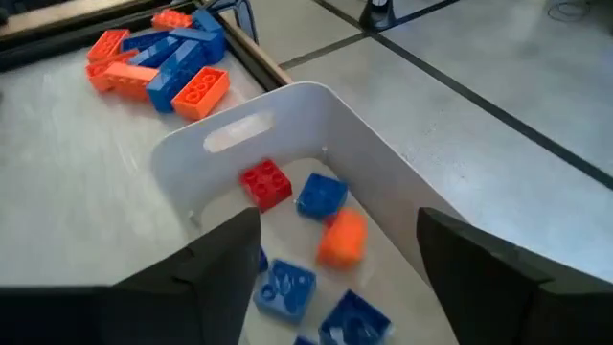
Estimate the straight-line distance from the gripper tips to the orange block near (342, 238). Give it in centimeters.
10.2
